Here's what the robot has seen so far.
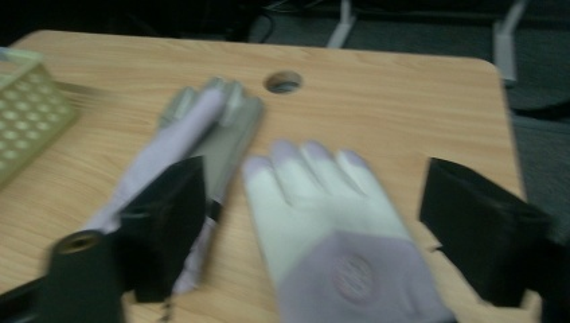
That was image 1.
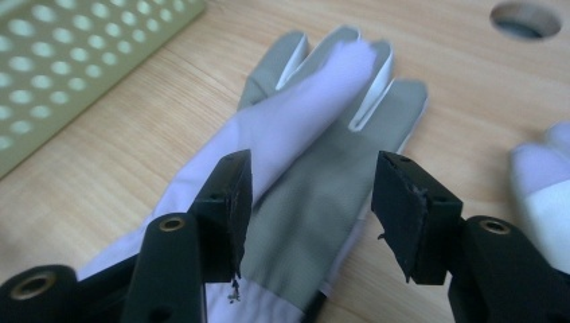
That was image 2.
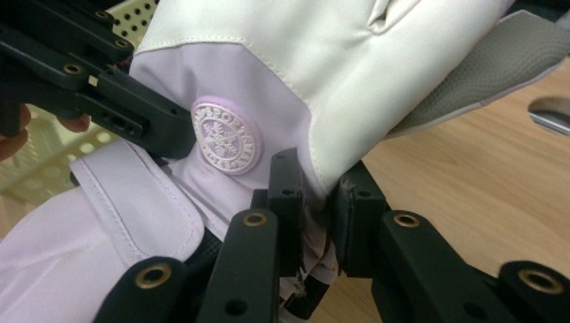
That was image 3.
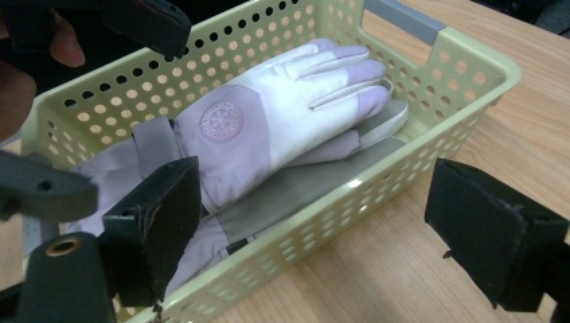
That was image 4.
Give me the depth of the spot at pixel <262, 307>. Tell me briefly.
The spot at pixel <262, 307> sits about 19.6cm away.

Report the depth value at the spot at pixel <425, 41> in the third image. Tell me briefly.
Its depth is about 7.1cm.

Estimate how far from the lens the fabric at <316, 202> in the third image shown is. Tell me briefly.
That's 9.5cm.

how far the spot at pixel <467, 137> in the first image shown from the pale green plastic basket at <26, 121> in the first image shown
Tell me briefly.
Just about 47.1cm.

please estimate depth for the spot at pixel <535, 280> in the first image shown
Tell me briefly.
It's about 6.5cm away.

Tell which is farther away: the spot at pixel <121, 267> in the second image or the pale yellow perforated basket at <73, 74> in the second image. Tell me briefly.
I'd go with the pale yellow perforated basket at <73, 74> in the second image.

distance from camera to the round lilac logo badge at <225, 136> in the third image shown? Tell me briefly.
9.5cm or so.

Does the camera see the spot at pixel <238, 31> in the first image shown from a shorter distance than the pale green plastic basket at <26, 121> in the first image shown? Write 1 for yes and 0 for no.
0

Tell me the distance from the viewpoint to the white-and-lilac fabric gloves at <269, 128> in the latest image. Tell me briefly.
The depth is 19.6cm.

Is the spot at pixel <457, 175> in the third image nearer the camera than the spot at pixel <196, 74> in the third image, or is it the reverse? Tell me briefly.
The spot at pixel <196, 74> in the third image is nearer the lens.

